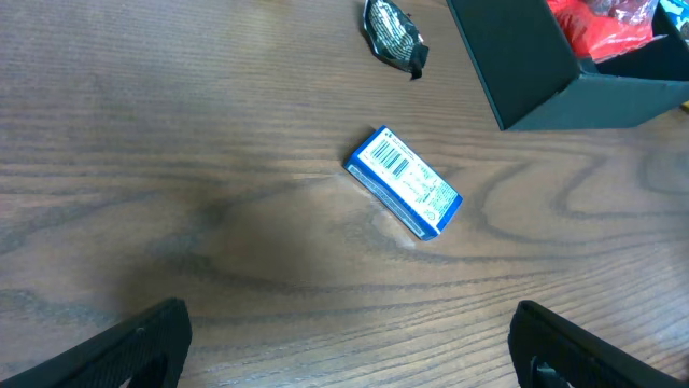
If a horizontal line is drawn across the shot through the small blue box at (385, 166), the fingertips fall below it.
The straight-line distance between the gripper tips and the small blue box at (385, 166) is 14.5 centimetres.
